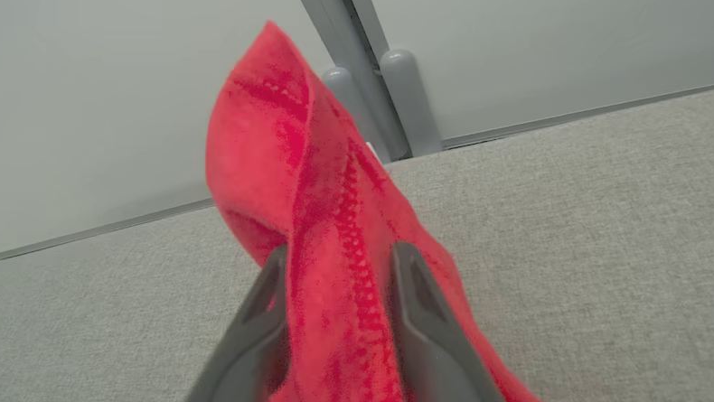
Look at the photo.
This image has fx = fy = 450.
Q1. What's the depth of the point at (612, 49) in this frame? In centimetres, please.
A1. 47.6 centimetres

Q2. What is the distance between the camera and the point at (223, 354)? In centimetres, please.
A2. 7.1 centimetres

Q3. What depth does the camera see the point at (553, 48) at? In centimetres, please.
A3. 47.8 centimetres

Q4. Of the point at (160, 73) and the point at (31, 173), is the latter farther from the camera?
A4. yes

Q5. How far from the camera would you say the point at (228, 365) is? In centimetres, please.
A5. 6.9 centimetres

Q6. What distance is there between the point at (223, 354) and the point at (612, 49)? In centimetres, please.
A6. 52.9 centimetres

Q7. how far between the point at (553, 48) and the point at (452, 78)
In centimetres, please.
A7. 10.6 centimetres

